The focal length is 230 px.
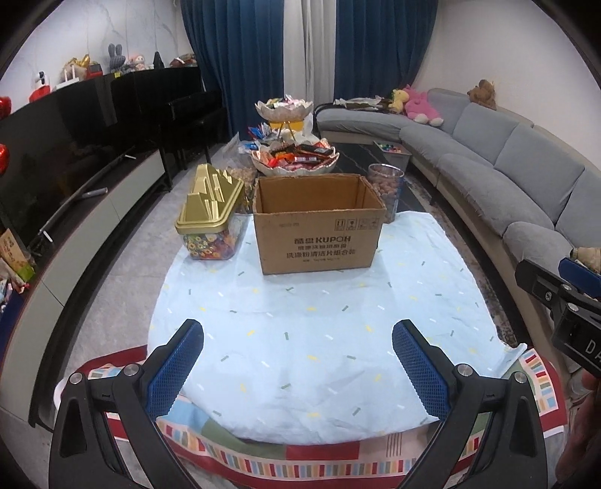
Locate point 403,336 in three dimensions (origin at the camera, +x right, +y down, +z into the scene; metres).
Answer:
(0.050, 0.038, 0.096)

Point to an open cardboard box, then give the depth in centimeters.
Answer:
(317,230), 40.1 centimeters

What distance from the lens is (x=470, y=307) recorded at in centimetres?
39.2

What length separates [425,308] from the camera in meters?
0.40

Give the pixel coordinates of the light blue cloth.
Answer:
[319,331]

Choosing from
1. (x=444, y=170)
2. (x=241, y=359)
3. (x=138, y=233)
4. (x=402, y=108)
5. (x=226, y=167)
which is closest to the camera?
(x=241, y=359)

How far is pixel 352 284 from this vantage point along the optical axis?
17.96 inches

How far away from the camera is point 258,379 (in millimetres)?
320

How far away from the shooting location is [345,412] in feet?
0.91

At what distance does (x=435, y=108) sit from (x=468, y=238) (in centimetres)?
170.9

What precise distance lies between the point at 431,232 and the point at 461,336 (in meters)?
0.32

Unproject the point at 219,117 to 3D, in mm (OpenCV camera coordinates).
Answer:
(-857, -1495, 2087)

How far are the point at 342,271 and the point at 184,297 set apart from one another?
0.34m

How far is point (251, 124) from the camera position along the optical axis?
94.15 inches

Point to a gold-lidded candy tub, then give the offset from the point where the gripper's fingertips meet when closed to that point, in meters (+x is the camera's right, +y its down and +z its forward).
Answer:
(210, 218), offset (-0.178, -0.110, 0.316)

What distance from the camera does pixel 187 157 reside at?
6.707ft

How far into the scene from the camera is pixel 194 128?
170.7cm

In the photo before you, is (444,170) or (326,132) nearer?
(444,170)

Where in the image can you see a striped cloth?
[301,463]

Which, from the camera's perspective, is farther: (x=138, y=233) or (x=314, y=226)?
(x=138, y=233)

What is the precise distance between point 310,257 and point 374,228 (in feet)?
0.44
